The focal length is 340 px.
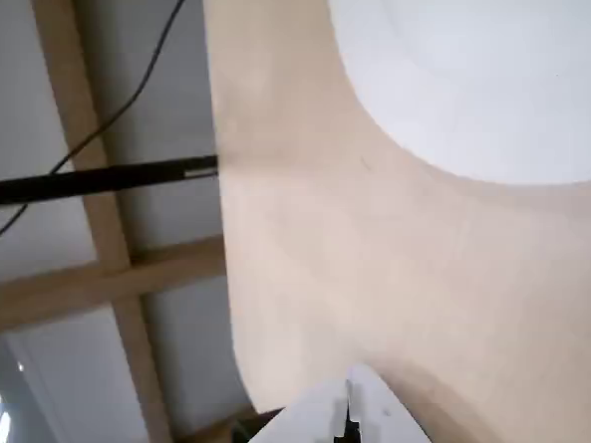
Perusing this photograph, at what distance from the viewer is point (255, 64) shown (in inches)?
7.79

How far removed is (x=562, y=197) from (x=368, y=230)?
66mm

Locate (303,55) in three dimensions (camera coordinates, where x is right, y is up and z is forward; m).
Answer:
(0.003, 0.075, 0.165)

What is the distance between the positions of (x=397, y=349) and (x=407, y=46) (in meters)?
0.116

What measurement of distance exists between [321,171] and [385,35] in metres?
0.059

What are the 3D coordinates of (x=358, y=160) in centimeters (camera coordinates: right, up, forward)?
(2.6, 2.5, 14.9)

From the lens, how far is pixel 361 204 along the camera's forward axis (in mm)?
152

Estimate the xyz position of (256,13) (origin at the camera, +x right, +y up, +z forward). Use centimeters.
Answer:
(-2.1, 10.8, 19.0)

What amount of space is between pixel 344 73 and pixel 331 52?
1.1 centimetres

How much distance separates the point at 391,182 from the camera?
5.43 inches

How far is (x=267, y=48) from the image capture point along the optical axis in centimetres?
18.7

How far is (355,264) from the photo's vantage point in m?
0.160

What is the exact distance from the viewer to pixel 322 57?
156mm

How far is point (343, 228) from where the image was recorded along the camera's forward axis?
0.534 ft

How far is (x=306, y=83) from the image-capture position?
0.547ft

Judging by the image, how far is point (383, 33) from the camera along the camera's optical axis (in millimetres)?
131

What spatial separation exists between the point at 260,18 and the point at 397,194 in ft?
0.399
